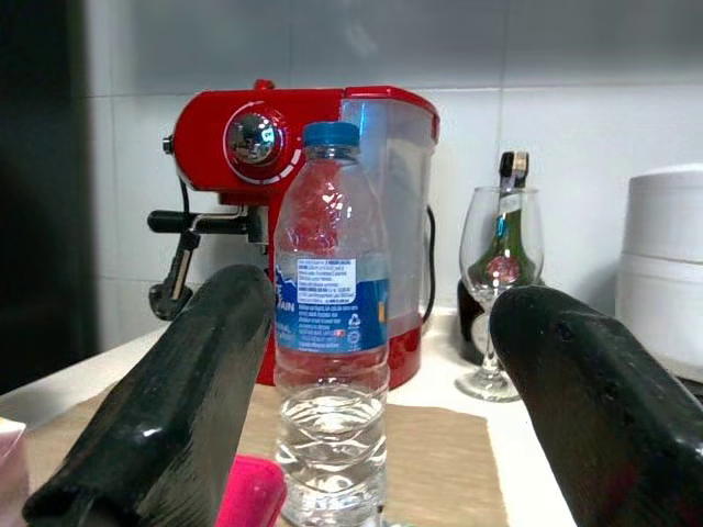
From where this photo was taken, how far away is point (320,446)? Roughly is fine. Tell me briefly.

Point (320,446) is at a depth of 222 millimeters.

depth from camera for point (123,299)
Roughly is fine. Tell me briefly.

The camera is separated from point (123,299) by 712 millimeters.

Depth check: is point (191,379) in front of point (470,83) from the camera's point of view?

Yes

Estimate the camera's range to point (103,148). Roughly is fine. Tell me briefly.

Point (103,148) lies at roughly 693 millimeters from the camera.

